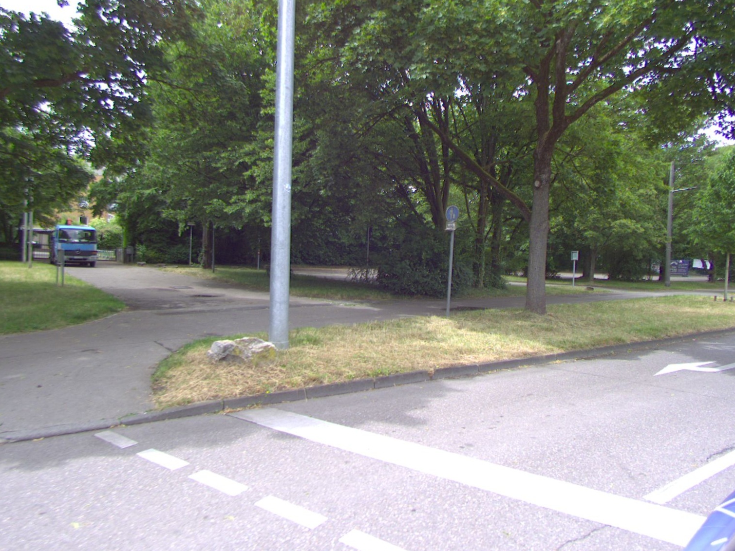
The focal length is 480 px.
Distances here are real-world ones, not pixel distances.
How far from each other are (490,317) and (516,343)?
3.37 metres

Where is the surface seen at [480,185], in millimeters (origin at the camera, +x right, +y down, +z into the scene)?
(5716, -4394, 24772)

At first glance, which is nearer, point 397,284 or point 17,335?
point 17,335

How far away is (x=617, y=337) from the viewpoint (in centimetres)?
1010

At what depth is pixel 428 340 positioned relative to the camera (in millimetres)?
8452

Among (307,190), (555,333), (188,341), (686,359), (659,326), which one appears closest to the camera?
(188,341)

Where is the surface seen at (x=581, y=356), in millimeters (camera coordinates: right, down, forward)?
(3832, 1392, 8895)

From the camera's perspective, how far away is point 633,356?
9.03m

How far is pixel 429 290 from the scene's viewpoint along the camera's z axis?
1897cm

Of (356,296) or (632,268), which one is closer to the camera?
(356,296)

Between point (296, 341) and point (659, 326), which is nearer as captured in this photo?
point (296, 341)

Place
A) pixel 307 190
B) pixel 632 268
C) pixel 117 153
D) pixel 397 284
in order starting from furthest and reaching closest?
pixel 632 268
pixel 307 190
pixel 397 284
pixel 117 153

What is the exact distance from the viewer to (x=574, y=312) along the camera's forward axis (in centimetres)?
1354

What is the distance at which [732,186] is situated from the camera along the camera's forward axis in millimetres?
21867

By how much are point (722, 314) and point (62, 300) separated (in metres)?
18.6

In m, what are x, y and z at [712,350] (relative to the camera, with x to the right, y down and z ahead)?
(6.84, 1.44, 9.99)

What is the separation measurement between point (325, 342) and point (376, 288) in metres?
11.9

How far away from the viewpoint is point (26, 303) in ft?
35.4

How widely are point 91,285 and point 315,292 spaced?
7.66 meters

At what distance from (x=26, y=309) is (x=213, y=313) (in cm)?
388

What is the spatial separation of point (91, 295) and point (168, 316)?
14.7 feet

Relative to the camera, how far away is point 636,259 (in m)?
40.6

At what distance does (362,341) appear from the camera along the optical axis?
7927 mm
